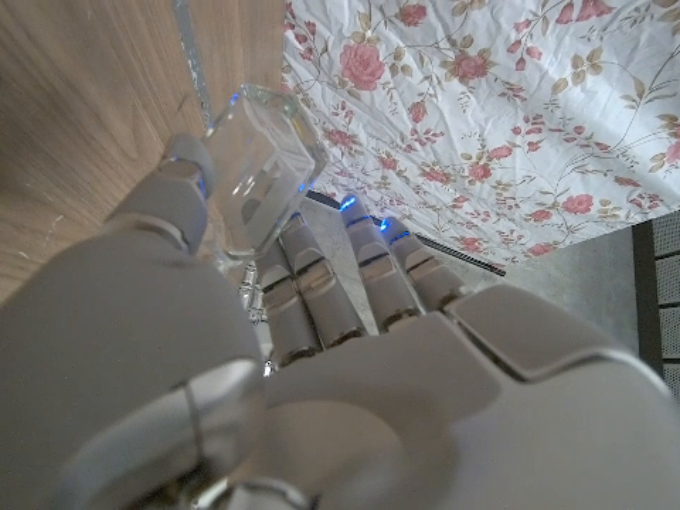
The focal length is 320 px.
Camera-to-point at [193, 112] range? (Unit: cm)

Approximately 30.8 centimetres

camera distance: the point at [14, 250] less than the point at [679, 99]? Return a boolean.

True

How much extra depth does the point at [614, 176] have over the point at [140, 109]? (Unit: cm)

Approximately 36.6 centimetres

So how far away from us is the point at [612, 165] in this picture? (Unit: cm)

Approximately 56.9 centimetres

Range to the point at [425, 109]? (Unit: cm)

Approximately 59.0 centimetres

